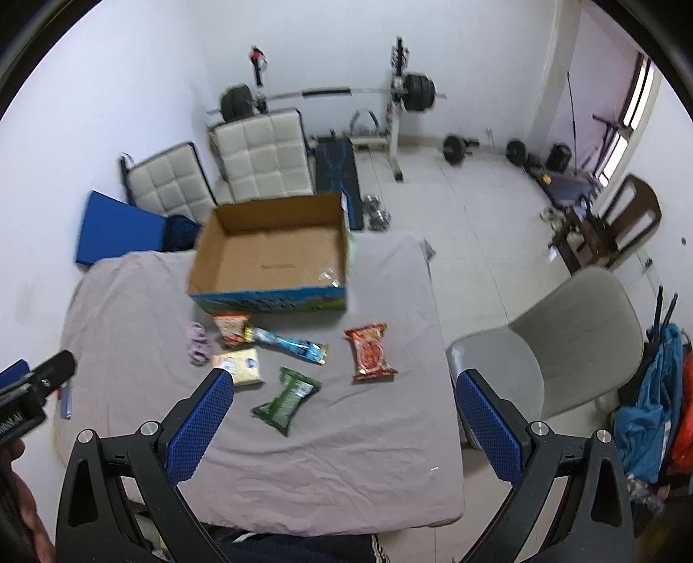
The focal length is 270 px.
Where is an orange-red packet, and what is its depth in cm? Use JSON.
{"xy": [231, 329], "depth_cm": 50.5}
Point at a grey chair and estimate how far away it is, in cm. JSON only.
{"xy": [562, 338], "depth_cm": 61.2}
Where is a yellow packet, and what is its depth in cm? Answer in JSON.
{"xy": [243, 367], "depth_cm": 47.3}
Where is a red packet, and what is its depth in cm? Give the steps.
Location: (370, 352)
Endpoints: (364, 325), (375, 379)
Apparent size = sqrt((375 - 364)^2 + (379 - 325)^2) = 55 px
Real size ≈ 10.6 cm
Depth = focal length * real size / apparent size = 270 * 10.6 / 55 = 52.0 cm
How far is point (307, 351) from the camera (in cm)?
49.7
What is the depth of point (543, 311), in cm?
67.4
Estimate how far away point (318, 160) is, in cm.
165.6
